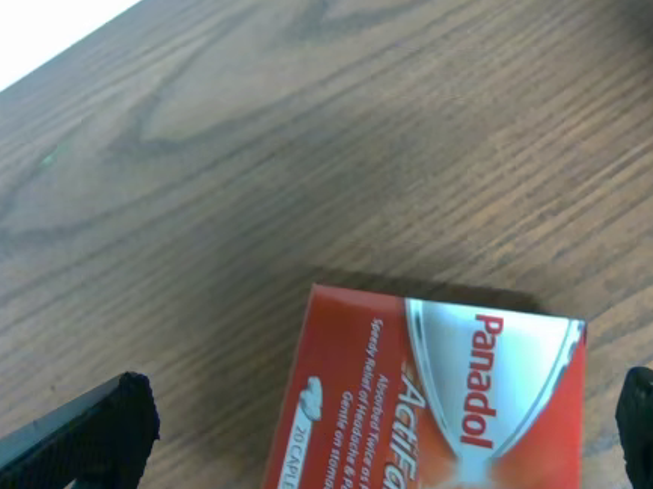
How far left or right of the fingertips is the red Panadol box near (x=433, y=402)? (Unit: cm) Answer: right: 1.8
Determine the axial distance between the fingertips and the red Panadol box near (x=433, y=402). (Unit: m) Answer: 0.033
